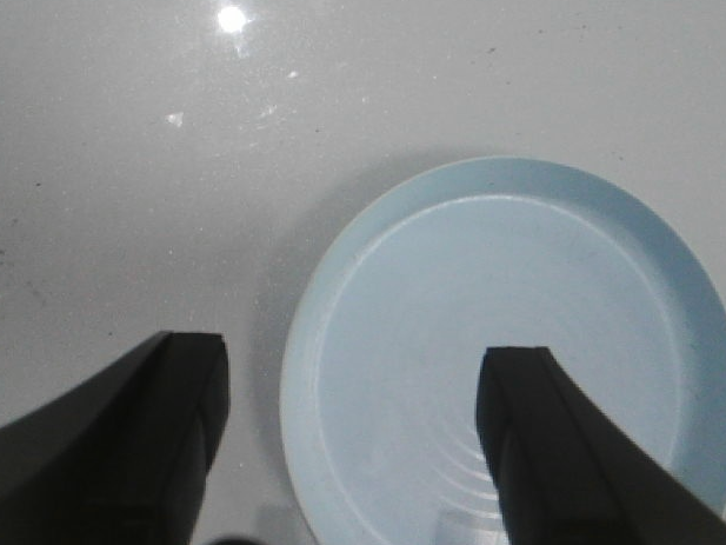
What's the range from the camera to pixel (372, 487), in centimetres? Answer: 23.7 centimetres
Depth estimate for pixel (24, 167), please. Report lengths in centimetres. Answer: 23.1 centimetres
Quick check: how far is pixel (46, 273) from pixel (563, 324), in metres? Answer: 0.213 metres
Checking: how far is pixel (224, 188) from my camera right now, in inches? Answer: 9.4 inches
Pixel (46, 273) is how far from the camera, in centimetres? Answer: 22.9 centimetres
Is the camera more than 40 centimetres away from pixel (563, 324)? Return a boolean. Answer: false
